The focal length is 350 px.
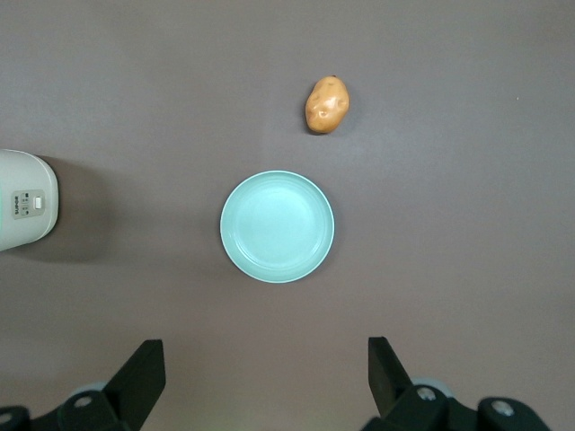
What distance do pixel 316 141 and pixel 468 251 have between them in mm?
342

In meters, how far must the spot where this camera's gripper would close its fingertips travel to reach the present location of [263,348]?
0.538

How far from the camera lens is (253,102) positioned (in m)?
0.598

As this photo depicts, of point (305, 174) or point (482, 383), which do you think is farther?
point (482, 383)

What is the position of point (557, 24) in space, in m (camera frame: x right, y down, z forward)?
(0.449, -0.324, 0.581)

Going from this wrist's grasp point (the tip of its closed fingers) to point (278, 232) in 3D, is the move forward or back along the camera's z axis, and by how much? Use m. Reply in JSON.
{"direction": "forward", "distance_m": 0.462}

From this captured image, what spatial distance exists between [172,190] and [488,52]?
59.8 cm

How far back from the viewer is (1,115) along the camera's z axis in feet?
1.975

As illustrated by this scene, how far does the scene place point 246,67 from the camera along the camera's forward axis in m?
0.591

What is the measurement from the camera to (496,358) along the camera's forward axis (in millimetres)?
656

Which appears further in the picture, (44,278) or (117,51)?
(44,278)

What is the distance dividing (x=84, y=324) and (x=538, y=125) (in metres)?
0.905

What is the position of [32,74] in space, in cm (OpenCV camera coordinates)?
(-44.8, -24.5, 59.4)

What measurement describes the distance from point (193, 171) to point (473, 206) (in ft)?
1.659

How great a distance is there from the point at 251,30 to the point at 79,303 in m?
0.585

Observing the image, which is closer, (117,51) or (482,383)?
(117,51)

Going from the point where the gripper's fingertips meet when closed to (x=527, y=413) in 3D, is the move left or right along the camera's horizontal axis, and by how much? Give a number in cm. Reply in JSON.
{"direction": "right", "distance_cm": 7.0}

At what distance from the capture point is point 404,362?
65.7 centimetres

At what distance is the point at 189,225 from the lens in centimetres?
62.6

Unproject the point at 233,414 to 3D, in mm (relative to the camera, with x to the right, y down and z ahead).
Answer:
(-114, 388, 671)

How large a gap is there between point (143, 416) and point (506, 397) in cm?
77.5

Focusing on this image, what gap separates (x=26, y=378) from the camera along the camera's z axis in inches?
26.11

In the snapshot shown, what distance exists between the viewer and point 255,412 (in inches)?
26.39

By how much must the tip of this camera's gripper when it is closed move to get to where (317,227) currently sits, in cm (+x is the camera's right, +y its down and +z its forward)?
(5.6, -3.3, 45.8)

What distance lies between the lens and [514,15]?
22.81 inches
